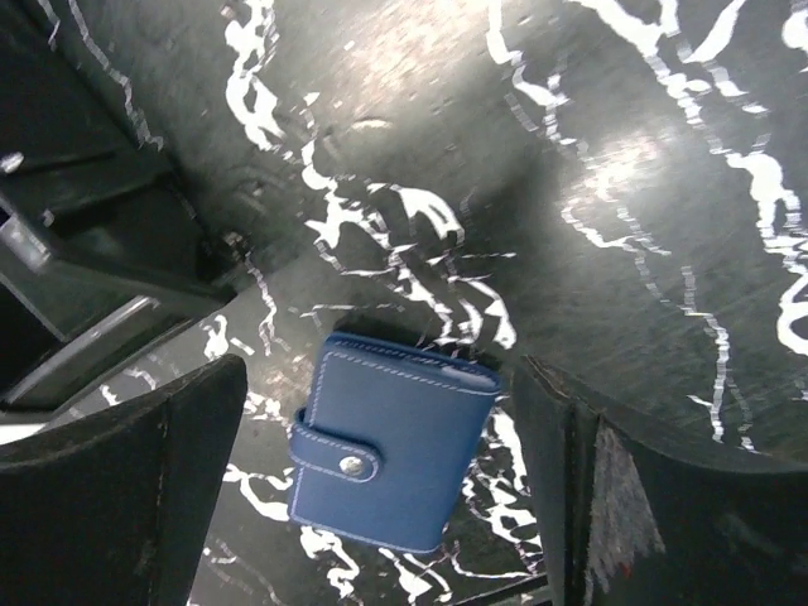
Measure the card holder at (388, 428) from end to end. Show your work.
Actual span: about 7.8 cm
Edges: (295, 416), (466, 467)
Apparent span = sqrt((466 - 295)^2 + (467 - 416)^2) = 178 px
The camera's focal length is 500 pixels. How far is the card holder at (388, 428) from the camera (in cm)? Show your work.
Distance from the camera = focal length * actual span / apparent span = 500 * 7.8 / 178 = 21.9 cm
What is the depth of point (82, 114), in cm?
17.2
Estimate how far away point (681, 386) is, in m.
0.206
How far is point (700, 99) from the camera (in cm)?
16.1
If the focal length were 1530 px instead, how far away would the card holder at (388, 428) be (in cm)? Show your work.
Distance from the camera = focal length * actual span / apparent span = 1530 * 7.8 / 178 = 67.0 cm
